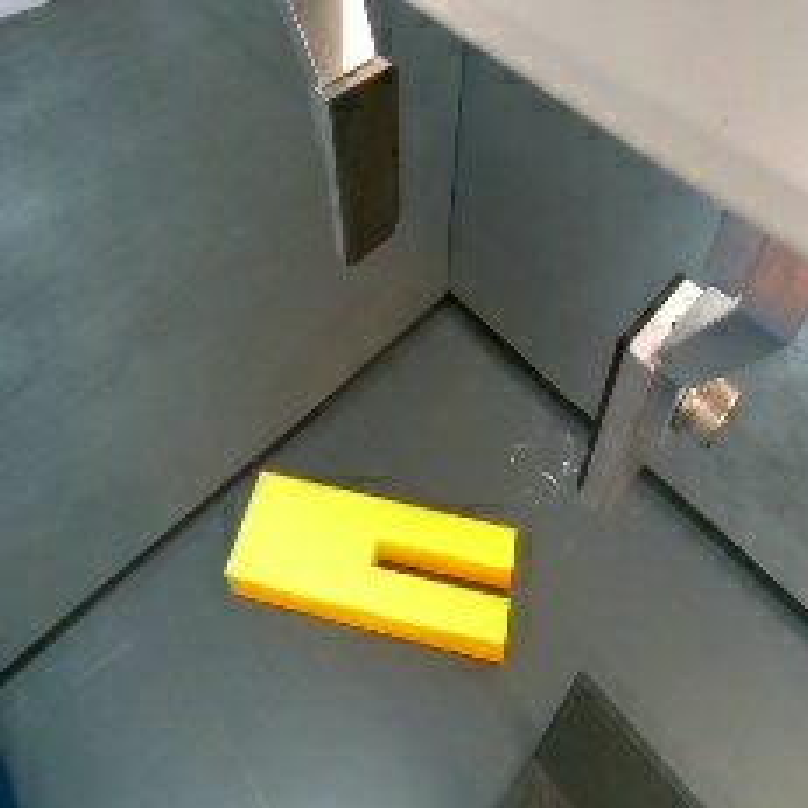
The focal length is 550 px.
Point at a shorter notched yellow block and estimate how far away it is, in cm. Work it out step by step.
Pixel: (323, 550)
Edges: (243, 529), (480, 589)
Size in the image = sqrt((480 - 243)^2 + (589 - 529)^2) = 244 px
Real size ≈ 13.4 cm
Distance from the camera = focal length * real size / size in the image = 550 * 13.4 / 244 = 30.2 cm
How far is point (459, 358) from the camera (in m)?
0.390
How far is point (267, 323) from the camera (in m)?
0.337
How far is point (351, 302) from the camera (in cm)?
36.7
